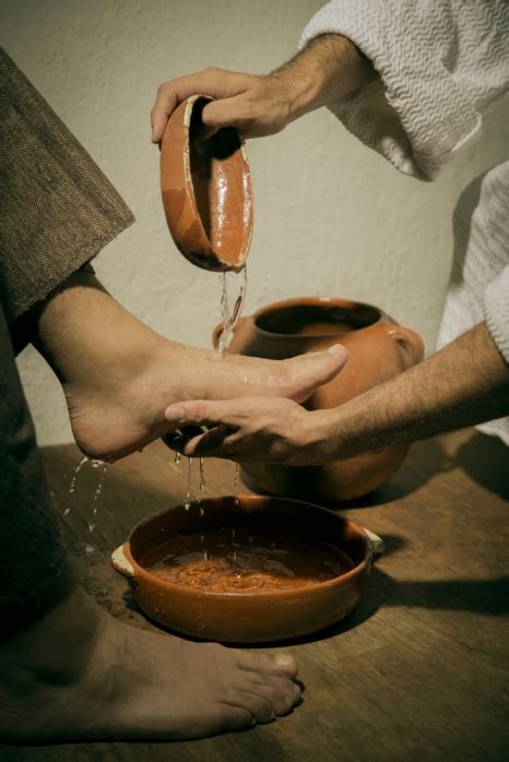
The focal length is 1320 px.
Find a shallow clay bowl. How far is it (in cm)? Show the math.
Location: (243, 603)
Endpoints: (120, 572), (369, 570)
Apparent size = sqrt((369 - 120)^2 + (572 - 570)^2) = 249 px
Actual size: about 23.0 cm
Distance from the camera = focal length * actual size / apparent size = 1320 * 23.0 / 249 = 121.9 cm
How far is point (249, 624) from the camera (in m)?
1.194
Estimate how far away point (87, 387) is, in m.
1.271
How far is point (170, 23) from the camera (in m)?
1.687
